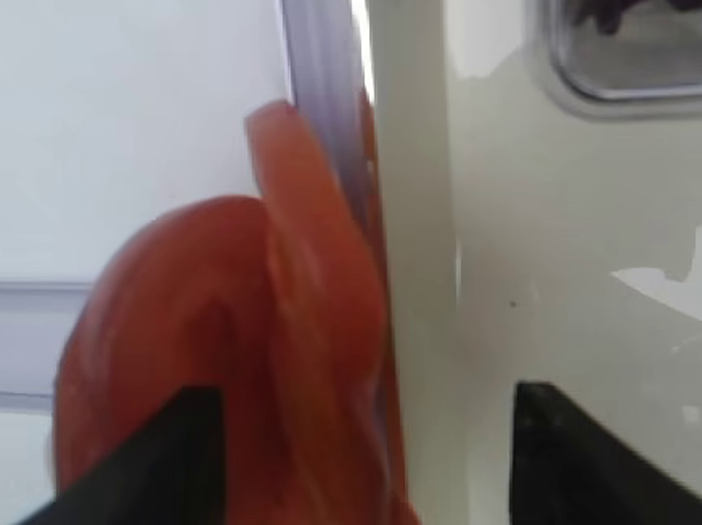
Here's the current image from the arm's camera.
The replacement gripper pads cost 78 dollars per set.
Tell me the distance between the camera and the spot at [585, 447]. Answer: Roughly 94 mm from the viewpoint.
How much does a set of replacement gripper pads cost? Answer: A set costs 78 dollars.
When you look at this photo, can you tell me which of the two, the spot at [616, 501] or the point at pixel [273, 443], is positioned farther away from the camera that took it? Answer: That's the point at pixel [273, 443].
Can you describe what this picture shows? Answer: A blurry close-up shows shiny red, curved pieces beside a pale surface, with two dark gripper tips at the bottom and part of a clear-edged container at the top right.
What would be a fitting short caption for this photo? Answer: Glossy red pieces between dark gripper tips
